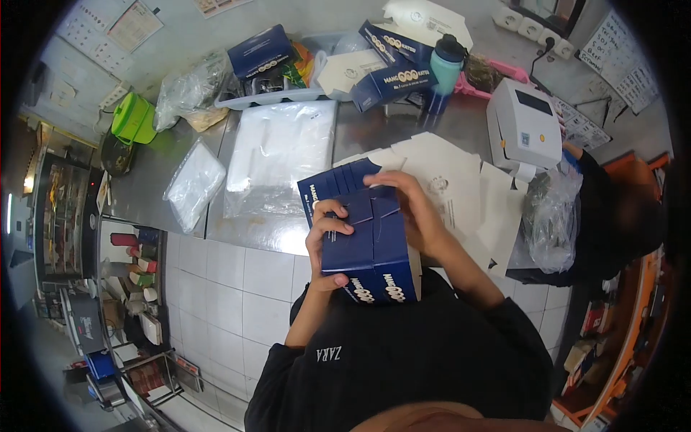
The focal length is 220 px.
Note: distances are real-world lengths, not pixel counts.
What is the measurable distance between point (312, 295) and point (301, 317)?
0.056 meters

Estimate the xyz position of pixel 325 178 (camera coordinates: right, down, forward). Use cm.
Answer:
(-3.7, -7.6, 45.6)

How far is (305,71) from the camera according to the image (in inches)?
21.99

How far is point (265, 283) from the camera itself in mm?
1441

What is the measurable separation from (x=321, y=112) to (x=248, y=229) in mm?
399

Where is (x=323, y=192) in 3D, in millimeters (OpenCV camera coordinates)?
(-41, -47, 448)

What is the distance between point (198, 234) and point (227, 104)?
0.453m

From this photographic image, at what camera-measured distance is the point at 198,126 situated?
2.129 feet

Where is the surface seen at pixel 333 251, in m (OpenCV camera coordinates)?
(-0.012, 0.041, 0.251)

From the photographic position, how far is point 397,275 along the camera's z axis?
0.761ft

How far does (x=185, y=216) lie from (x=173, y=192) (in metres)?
0.158

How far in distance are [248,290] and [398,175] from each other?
156.9 centimetres

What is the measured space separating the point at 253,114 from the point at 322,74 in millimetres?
307

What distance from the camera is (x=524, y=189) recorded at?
0.485 m

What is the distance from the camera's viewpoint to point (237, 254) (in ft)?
4.977

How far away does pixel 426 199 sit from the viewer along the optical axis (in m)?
0.255

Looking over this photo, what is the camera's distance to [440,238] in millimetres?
274

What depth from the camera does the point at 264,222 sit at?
0.587 metres
